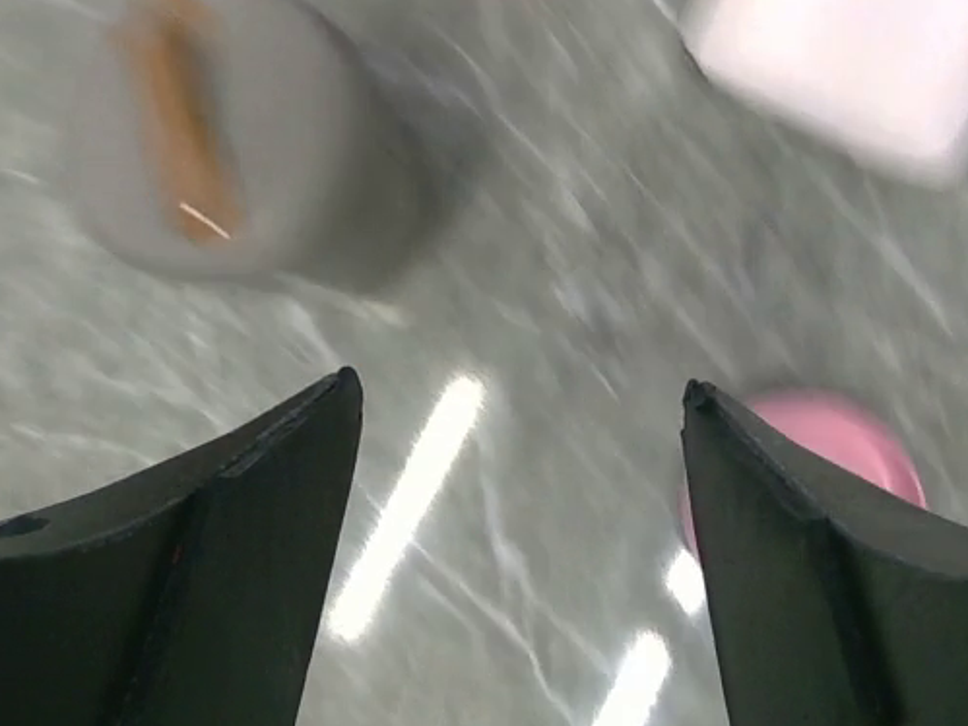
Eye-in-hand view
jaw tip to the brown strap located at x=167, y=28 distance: 18 cm
